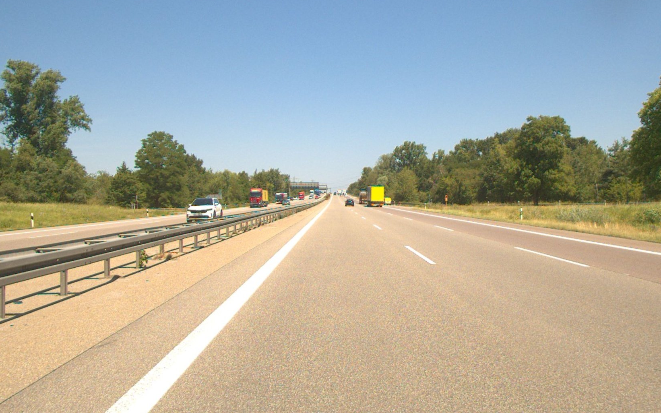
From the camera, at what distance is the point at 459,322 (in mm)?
8065

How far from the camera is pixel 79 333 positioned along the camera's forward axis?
7468 millimetres

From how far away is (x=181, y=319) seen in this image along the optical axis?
8.31 metres

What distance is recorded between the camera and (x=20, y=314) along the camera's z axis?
28.8 feet

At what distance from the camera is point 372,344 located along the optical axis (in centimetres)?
687

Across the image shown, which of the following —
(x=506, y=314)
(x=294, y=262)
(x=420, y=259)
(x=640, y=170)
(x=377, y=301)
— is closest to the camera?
(x=506, y=314)

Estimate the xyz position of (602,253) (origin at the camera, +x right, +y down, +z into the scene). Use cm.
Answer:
(809, 133, 1907)

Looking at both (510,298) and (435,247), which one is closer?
(510,298)

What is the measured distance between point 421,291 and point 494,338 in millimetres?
3672

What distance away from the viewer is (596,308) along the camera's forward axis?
9.18 metres

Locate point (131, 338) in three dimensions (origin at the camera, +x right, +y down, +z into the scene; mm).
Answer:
(-2150, 1358, 7130)

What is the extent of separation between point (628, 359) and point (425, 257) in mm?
11063

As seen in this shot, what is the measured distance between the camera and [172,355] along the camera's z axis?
20.9 ft

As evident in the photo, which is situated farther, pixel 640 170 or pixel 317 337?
pixel 640 170

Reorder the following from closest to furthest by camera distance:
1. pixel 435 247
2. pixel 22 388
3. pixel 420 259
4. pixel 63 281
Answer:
pixel 22 388, pixel 63 281, pixel 420 259, pixel 435 247

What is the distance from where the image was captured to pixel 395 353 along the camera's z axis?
6.47 meters

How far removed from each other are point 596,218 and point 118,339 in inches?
1411

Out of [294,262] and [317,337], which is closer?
[317,337]

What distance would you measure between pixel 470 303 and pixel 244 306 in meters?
3.31

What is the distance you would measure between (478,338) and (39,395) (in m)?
4.37

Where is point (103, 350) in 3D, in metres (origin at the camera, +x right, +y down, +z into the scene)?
(-2.25, 1.36, 6.57)

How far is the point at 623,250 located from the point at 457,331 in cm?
1443

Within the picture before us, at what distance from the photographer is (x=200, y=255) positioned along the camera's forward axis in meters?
17.4
